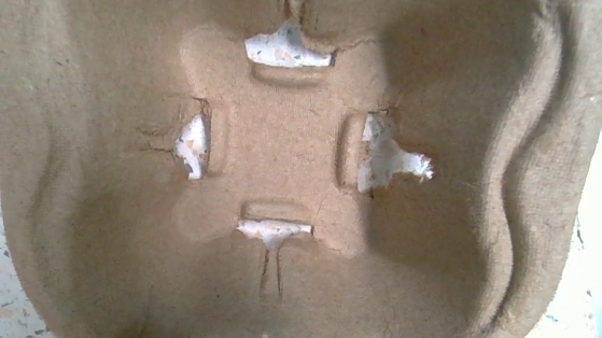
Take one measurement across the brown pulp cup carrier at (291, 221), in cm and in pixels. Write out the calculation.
True size ≈ 10.3 cm
Edges: (4, 221), (573, 221)
Size in the image = 573 - 4 = 569 px
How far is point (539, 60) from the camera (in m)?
0.07
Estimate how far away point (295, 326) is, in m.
0.09
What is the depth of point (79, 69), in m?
0.08
